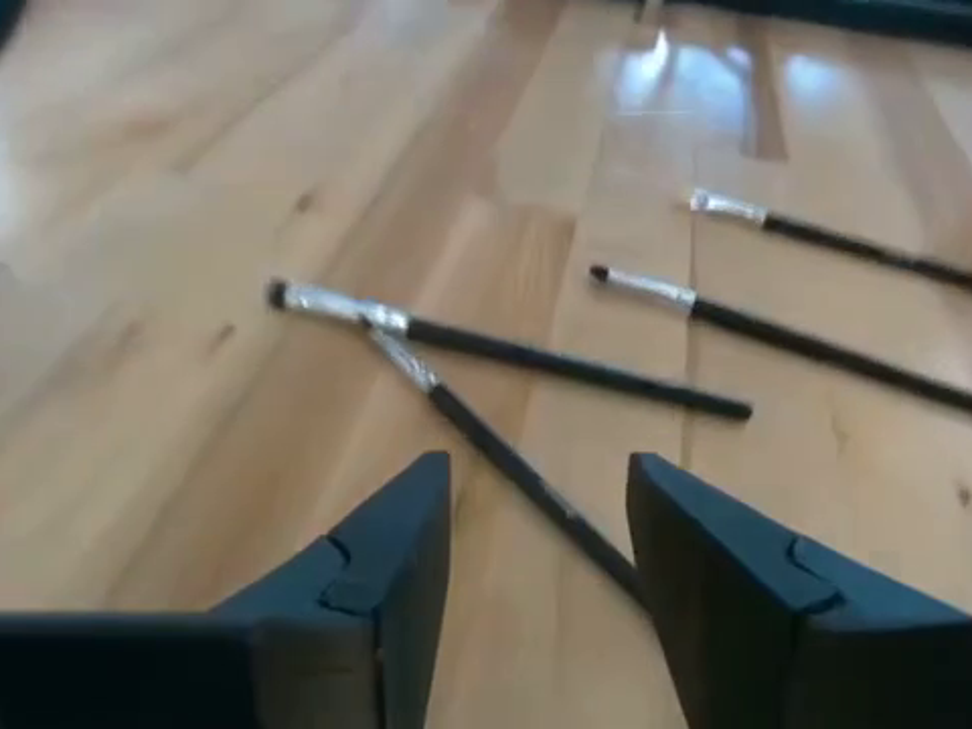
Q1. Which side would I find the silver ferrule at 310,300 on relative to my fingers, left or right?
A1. left

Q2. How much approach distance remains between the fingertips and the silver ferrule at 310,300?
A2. 11.0 cm

